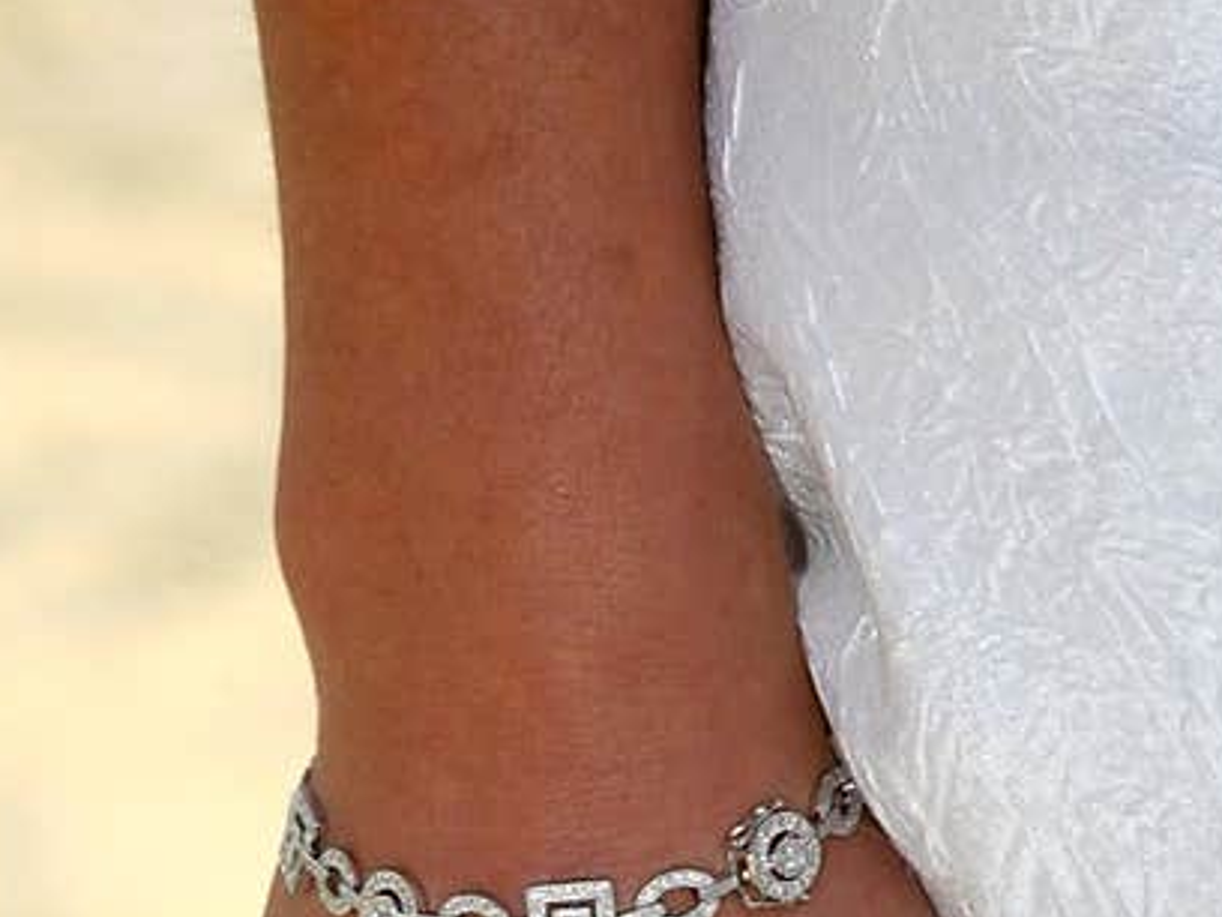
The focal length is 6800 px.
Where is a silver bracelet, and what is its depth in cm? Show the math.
Position in the image: (588, 900)
Edge pixels: (292, 894), (855, 831)
Size in the image = √((855 − 292)² + (894 − 831)²) = 567 px
Actual size ≈ 6.2 cm
Depth = focal length × actual size ÷ size in the image = 6800 × 6.2 ÷ 567 = 74.4 cm
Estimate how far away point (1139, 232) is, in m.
0.697
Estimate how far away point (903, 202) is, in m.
0.718
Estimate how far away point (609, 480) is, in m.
0.734
